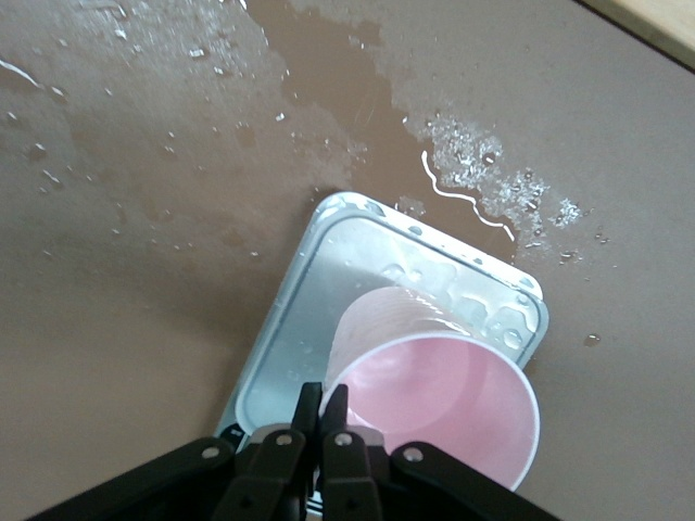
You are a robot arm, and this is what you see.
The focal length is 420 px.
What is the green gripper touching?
The gripper is black, not green, and it appears to be holding the pink cup.
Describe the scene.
A black gripper is at a pink cup, which is tilted over a pale, rounded rectangular container. The brownish-grey surface around them is wet, with puddles and scattered droplets. A strip of light, wood-like material shows in the top right corner.
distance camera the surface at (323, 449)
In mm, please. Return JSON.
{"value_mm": 116}
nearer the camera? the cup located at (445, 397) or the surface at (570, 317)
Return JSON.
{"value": "cup located at (445, 397)"}
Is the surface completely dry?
No, there is liquid spilled across it.
